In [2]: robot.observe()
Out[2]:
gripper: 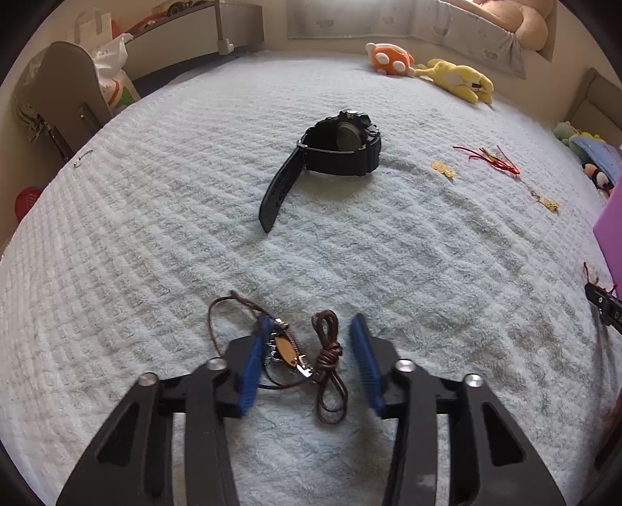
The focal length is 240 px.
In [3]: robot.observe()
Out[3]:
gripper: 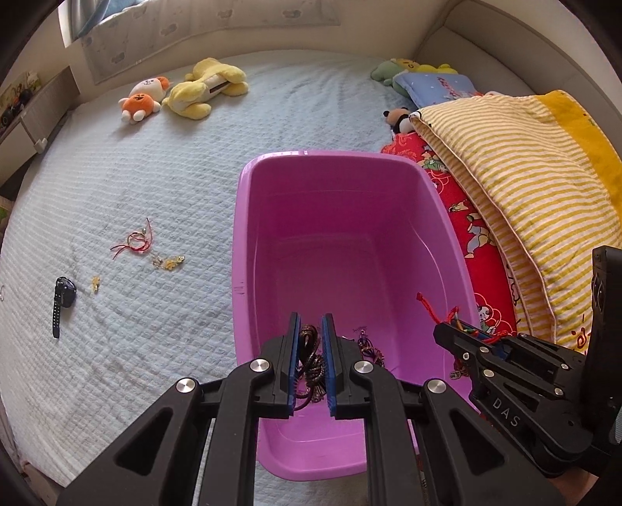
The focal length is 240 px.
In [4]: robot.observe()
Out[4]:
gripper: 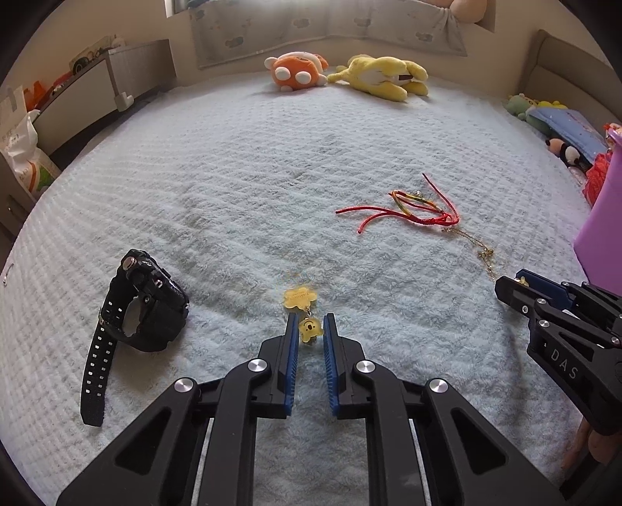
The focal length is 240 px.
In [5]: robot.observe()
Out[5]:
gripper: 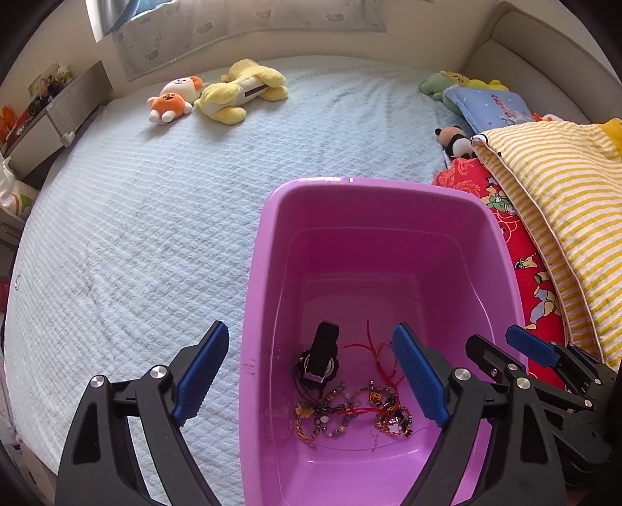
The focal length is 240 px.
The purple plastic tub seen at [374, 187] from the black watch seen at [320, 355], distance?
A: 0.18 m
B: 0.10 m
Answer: A
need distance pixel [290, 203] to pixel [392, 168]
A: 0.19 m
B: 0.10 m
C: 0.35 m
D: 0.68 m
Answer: C
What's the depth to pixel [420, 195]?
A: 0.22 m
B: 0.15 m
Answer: A
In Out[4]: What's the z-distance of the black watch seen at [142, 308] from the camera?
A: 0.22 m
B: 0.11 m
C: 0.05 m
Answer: B
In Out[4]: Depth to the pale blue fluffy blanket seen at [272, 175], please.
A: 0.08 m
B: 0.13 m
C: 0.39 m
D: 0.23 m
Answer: D
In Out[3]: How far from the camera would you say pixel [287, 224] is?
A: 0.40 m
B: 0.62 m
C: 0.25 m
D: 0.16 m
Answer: A
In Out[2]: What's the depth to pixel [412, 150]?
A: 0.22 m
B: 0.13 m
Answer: A
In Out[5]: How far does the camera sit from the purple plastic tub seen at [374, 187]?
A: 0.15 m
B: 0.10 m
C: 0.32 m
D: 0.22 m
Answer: D
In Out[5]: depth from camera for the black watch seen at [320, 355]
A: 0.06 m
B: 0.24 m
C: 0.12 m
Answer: B
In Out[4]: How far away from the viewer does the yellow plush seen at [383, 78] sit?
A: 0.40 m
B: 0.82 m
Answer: A
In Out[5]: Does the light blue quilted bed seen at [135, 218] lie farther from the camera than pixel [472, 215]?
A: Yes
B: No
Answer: A
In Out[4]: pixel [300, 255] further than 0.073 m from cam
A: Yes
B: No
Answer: A
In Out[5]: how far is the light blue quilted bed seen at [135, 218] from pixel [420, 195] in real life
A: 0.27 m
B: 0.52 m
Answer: B
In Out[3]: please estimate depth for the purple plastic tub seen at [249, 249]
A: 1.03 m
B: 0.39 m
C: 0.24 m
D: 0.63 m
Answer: C
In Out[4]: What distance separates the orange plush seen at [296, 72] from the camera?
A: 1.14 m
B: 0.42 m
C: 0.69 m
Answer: B
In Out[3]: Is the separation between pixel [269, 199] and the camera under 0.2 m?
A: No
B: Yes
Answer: A
